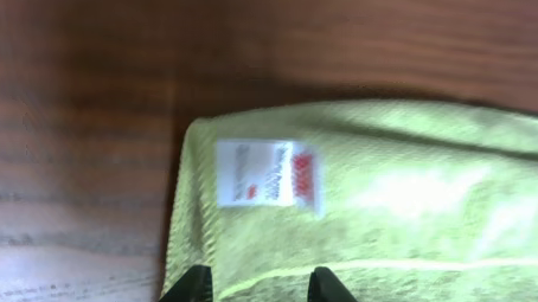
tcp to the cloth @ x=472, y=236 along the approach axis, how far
~0.086 m
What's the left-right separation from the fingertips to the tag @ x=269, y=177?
0.005 m right
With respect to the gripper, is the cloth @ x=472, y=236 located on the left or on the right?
right
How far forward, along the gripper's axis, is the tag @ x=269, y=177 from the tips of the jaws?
~0.058 m
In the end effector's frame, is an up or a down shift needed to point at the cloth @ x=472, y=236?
down
